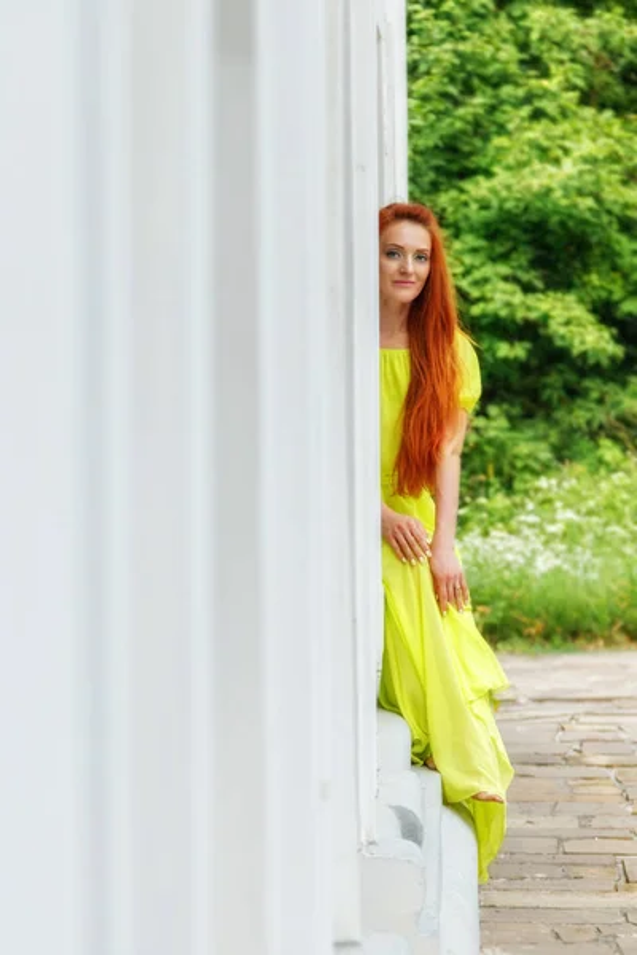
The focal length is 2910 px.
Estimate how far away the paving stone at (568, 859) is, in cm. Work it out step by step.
Edges: (500, 859), (619, 860)
Real size ≈ 33.6 cm
Size in the image = sqrt((619 - 500)^2 + (860 - 859)^2) = 119 px
Distance = focal length * real size / size in the image = 2910 * 33.6 / 119 = 821.6 cm
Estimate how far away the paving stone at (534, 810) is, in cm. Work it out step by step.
Edges: (508, 811), (553, 812)
Real size ≈ 14.4 cm
Size in the image = sqrt((553 - 508)^2 + (812 - 811)^2) = 45 px
Distance = focal length * real size / size in the image = 2910 * 14.4 / 45 = 931.2 cm
